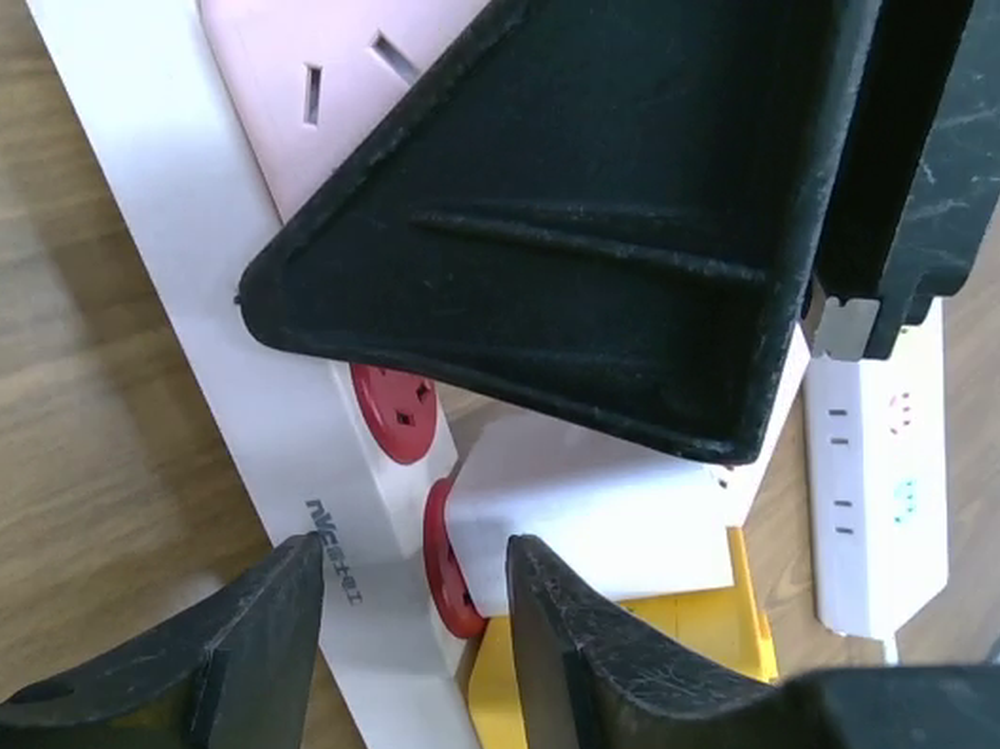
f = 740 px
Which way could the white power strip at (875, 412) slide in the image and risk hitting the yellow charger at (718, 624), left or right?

Left.

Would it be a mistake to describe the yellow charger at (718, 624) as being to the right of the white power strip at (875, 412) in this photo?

Yes.

